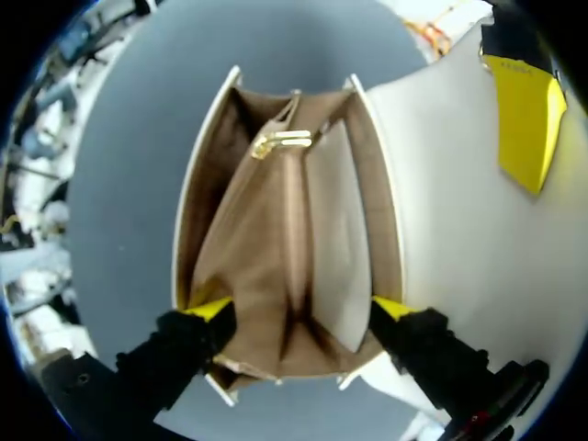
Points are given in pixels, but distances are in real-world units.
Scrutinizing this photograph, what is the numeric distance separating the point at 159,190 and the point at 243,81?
157 millimetres

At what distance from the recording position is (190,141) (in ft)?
0.540

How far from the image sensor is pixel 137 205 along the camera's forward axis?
0.489 ft

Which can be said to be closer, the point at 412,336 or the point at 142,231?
the point at 412,336

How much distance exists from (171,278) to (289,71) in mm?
280

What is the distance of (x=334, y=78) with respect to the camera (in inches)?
8.22

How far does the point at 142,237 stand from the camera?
15.2 cm

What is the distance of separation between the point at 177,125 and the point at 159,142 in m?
0.028

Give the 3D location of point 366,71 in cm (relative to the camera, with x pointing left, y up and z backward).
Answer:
(-10.0, 24.9, -22.4)

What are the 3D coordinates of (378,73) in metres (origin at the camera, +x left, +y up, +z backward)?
(-0.126, 0.256, -0.231)

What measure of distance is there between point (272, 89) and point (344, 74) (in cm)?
11.4

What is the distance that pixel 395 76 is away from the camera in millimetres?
242

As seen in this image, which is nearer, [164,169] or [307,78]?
[164,169]

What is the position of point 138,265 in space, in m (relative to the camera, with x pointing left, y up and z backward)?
(0.173, -0.040, -0.149)

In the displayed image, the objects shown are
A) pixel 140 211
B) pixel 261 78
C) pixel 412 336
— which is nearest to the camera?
pixel 412 336

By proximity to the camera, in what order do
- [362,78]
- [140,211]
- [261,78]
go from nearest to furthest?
1. [140,211]
2. [261,78]
3. [362,78]

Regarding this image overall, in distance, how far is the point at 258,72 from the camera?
181 millimetres

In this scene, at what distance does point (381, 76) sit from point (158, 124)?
33.2 cm

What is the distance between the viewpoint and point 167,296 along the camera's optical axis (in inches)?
6.26

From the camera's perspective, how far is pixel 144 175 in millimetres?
151

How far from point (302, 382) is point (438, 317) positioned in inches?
8.75

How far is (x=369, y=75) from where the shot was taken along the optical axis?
0.225 m

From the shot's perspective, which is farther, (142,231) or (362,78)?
(362,78)
